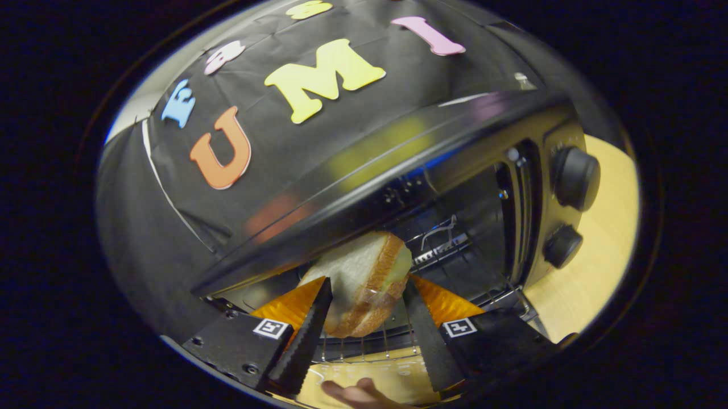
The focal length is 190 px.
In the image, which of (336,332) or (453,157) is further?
(336,332)

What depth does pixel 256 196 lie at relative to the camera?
0.572 m

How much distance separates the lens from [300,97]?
1.501 feet

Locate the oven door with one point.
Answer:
(364, 372)

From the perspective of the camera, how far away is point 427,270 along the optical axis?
0.724ft

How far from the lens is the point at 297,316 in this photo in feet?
0.264

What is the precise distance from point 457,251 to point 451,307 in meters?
0.150

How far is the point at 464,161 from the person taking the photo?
0.060 metres

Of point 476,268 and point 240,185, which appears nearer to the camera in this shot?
point 476,268

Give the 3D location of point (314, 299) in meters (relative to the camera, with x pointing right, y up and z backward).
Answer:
(-0.034, -0.062, -0.101)

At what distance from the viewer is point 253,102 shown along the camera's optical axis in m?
0.456

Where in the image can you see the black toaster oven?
(398, 165)

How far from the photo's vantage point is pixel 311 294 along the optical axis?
10.7 cm

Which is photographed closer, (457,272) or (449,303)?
(449,303)

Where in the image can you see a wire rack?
(441, 244)

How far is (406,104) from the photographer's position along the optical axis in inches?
17.84

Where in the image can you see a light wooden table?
[591,272]

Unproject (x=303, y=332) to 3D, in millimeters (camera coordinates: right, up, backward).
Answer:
(-31, -66, -66)

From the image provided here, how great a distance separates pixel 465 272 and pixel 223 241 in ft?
2.886

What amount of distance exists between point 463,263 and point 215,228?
2.885 ft

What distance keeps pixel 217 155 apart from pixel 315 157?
1.404 feet
